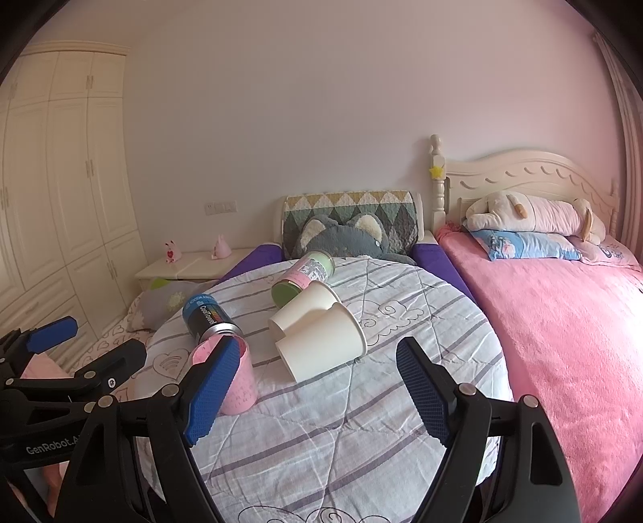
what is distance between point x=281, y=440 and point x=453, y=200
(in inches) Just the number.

52.7

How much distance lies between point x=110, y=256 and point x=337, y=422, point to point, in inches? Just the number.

83.2

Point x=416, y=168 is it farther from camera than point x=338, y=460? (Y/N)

Y

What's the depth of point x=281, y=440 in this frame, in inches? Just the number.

7.7

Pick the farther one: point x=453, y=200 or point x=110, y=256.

point x=110, y=256

